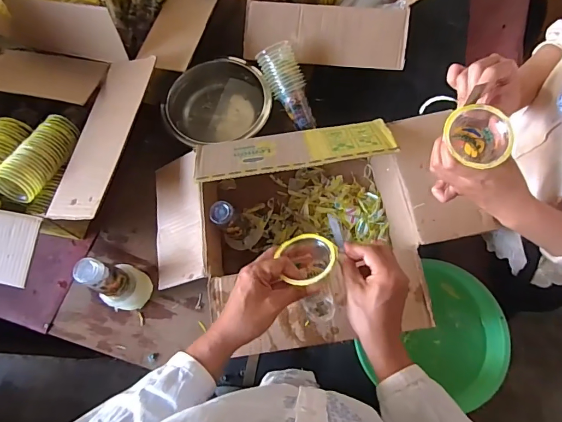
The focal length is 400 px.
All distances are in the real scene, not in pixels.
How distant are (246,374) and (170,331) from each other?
6.34 inches

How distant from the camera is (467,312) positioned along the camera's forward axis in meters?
0.666

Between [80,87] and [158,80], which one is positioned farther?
[158,80]

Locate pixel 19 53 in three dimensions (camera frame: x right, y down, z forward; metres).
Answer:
(-0.512, -0.308, 0.781)

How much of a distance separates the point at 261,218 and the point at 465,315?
395mm

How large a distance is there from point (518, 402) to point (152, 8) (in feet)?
4.960

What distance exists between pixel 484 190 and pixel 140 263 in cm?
60.7

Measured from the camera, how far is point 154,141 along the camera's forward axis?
900 mm

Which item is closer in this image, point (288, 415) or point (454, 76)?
point (288, 415)

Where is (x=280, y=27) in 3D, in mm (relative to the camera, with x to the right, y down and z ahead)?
(-1, -379, 822)

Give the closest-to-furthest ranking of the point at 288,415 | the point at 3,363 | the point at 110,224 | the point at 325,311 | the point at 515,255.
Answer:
1. the point at 288,415
2. the point at 325,311
3. the point at 515,255
4. the point at 110,224
5. the point at 3,363

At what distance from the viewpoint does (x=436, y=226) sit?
64.1cm

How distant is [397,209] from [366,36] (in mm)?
374

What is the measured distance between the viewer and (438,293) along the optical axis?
0.685 meters

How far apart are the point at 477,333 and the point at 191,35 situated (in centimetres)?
75.2

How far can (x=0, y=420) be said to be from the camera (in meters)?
1.341

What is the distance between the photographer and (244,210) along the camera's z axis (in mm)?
783

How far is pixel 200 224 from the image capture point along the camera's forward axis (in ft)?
2.190

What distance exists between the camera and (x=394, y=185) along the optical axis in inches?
27.87

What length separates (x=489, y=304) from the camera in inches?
25.51

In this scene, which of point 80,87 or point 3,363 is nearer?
point 80,87

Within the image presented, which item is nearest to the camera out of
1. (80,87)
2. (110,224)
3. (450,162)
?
(450,162)

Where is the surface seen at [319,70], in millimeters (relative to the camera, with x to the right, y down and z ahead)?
(85, -314, 889)
